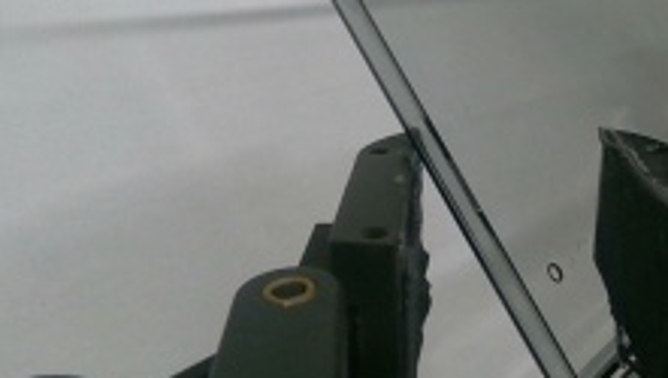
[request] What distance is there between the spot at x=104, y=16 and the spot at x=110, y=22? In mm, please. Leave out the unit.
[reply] 2
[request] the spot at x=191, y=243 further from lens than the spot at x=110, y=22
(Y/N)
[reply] N
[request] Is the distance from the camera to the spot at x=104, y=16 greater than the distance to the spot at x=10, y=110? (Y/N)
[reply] Y
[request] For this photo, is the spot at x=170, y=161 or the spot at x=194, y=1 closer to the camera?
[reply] spot at x=170, y=161
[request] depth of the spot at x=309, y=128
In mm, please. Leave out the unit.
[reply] 153
